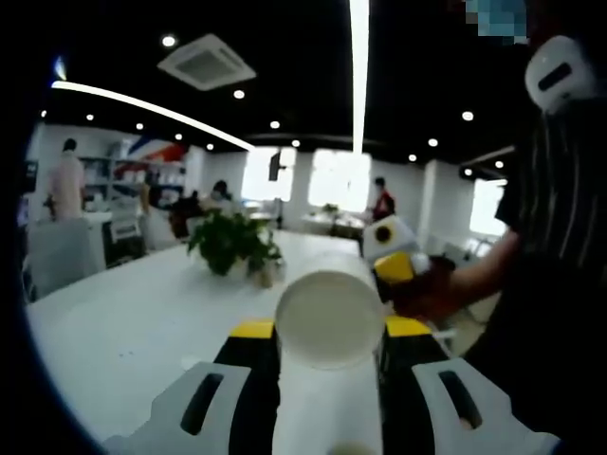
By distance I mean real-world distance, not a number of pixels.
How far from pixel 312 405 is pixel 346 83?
3366mm

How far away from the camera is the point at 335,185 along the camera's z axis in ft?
17.052

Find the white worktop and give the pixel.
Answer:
[133,322]

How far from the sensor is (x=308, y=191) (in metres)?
5.297

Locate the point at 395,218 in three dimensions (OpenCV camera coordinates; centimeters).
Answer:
(9.7, -2.0, 26.5)

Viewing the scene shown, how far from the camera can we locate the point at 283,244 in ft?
5.031

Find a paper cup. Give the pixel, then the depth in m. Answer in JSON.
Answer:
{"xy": [327, 321], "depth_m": 0.087}

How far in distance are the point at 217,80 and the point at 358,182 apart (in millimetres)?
4122

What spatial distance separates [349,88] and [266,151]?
11.345 feet

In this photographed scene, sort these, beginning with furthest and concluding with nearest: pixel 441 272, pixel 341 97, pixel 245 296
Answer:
pixel 341 97 → pixel 245 296 → pixel 441 272

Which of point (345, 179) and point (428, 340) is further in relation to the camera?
point (345, 179)

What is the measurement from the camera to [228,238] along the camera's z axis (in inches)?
26.32

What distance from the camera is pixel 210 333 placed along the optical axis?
449 millimetres

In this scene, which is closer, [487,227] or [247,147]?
[487,227]

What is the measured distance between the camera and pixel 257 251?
2.533 ft

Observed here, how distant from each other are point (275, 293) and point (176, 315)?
39.9 cm

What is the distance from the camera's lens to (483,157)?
3403mm

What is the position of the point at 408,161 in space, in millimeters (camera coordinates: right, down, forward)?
(2275, -1924, 4885)

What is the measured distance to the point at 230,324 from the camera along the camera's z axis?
513 millimetres

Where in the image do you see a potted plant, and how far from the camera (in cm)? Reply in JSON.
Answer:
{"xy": [229, 245], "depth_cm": 67.4}
